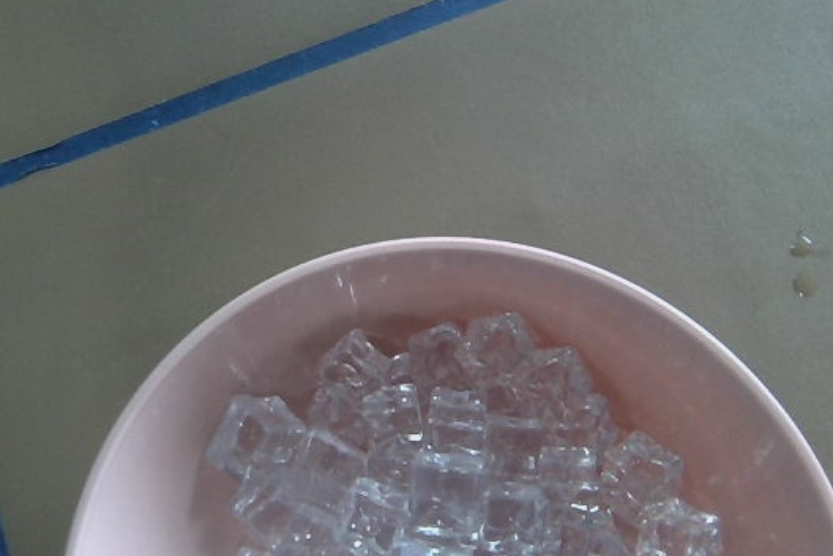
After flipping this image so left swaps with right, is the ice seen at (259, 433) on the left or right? right
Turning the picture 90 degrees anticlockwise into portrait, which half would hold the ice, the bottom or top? bottom
